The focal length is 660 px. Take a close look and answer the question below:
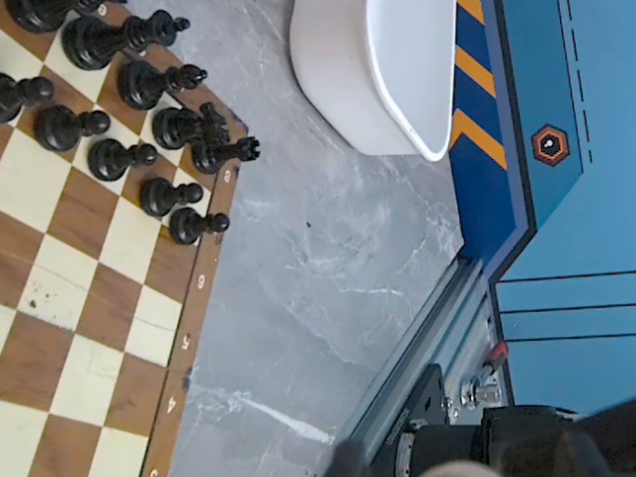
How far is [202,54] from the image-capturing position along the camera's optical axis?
1.196 ft

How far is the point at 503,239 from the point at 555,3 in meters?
0.270

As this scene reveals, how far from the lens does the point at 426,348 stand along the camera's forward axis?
2.022 feet

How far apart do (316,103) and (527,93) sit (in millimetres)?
379

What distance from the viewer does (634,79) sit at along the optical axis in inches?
26.66

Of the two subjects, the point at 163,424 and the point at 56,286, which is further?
the point at 163,424

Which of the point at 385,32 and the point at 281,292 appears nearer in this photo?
the point at 281,292

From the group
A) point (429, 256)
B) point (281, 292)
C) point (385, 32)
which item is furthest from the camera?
point (429, 256)

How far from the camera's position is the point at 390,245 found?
0.572 metres

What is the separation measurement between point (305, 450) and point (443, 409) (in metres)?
0.235

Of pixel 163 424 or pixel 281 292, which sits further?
pixel 281 292

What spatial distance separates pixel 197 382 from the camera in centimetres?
35.9

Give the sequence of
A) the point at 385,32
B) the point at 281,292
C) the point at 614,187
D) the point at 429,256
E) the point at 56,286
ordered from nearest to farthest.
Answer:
the point at 56,286 → the point at 281,292 → the point at 385,32 → the point at 429,256 → the point at 614,187

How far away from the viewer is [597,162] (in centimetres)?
72.6

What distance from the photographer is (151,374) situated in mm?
310

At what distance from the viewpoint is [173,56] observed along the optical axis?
325 mm

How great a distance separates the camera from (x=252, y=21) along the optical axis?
0.406 m

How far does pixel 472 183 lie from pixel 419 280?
0.676 feet

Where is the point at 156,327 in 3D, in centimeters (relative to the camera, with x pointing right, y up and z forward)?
(-6.3, -3.1, 31.3)

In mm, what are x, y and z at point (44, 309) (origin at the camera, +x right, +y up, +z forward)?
(-90, -19, 265)

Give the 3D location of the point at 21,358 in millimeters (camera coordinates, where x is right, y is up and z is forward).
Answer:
(-93, -33, 258)

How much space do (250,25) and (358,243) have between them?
18.4cm

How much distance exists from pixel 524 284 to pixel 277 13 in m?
0.513
